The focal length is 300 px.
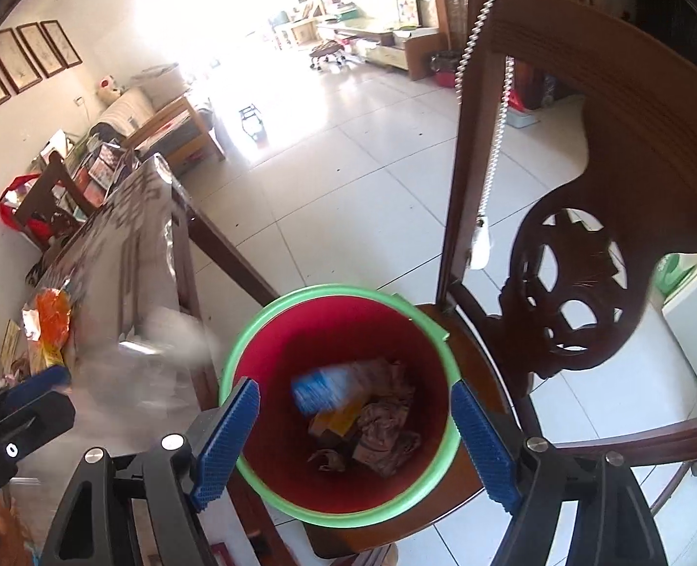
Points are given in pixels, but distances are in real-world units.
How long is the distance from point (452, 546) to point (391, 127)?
6.489 feet

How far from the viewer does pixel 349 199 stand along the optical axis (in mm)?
1362

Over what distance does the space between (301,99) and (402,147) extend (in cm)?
123.5

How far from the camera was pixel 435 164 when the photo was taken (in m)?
1.358

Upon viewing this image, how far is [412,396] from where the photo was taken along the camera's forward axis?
414 millimetres

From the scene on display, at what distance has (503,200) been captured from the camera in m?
1.159

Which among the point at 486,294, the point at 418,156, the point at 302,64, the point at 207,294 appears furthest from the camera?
the point at 302,64

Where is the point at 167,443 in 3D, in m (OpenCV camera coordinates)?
(-0.051, 0.043, 0.064)

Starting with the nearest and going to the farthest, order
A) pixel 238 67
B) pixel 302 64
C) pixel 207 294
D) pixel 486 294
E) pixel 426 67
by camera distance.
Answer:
pixel 486 294, pixel 207 294, pixel 426 67, pixel 302 64, pixel 238 67

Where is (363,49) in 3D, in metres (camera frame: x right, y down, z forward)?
(0.127, -2.156, 2.145)

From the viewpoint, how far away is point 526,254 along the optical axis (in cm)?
28.9

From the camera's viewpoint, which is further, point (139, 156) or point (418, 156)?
point (139, 156)

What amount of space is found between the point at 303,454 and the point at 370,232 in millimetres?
977

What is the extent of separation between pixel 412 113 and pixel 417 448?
1.842 m

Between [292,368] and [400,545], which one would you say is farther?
[400,545]

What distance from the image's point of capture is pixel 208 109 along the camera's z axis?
1.811m

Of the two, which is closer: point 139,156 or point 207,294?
point 207,294

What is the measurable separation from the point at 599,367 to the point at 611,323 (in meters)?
0.853

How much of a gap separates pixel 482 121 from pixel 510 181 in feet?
3.804

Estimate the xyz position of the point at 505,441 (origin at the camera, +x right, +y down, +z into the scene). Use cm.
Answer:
(4.5, 4.5, 6.9)

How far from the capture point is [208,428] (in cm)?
7.6

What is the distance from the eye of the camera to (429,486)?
8.02 inches

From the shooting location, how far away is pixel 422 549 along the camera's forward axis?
606mm
